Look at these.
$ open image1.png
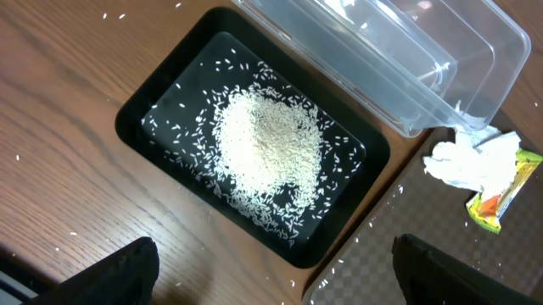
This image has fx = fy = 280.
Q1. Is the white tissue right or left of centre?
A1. right

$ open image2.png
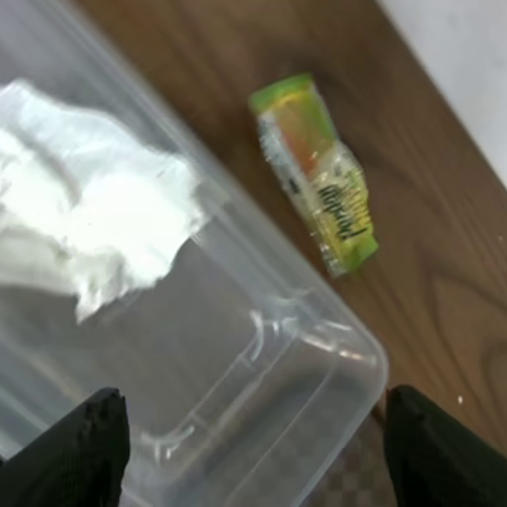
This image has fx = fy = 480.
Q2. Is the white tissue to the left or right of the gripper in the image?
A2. left

